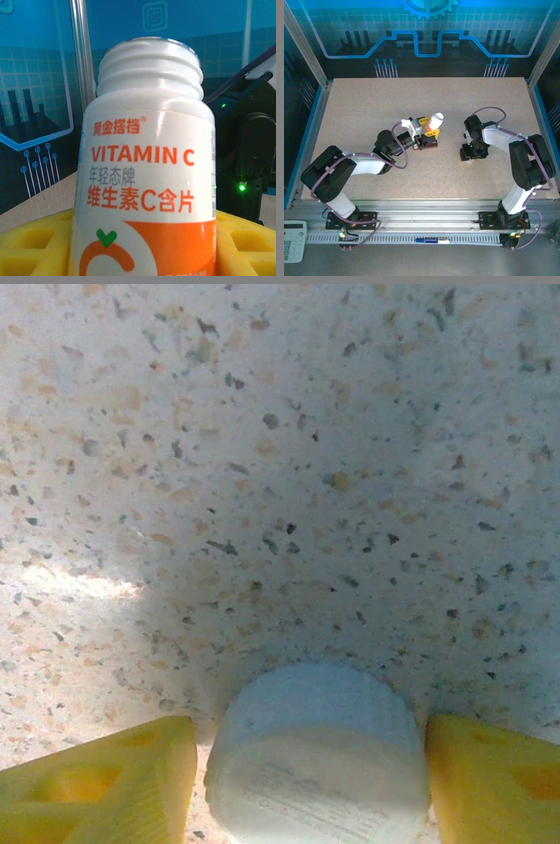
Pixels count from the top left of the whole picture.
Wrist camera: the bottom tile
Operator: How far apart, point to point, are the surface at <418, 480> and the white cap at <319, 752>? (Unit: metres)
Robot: The distance is about 0.047 m.
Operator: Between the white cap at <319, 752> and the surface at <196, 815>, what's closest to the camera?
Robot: The nearer one is the white cap at <319, 752>.
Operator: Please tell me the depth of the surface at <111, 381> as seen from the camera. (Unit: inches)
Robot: It's about 2.8 in away.
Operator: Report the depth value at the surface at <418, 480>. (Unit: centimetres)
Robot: 7.1 cm or so.
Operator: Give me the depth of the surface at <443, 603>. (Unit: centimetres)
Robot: It's 7.9 cm away.
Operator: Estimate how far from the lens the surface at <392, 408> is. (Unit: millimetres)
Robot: Roughly 67 mm.
